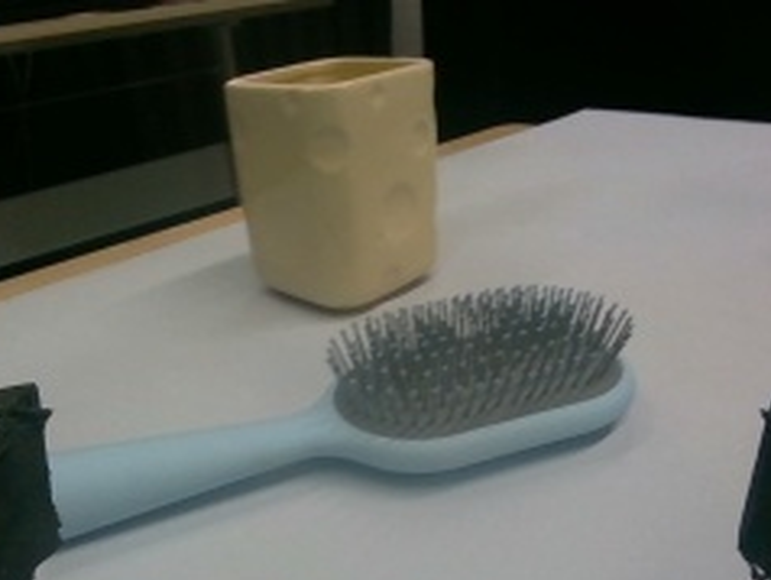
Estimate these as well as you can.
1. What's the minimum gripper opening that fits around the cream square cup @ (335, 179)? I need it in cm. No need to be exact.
10 cm
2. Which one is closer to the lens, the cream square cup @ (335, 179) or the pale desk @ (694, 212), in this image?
the cream square cup
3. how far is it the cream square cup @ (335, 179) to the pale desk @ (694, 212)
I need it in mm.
259 mm
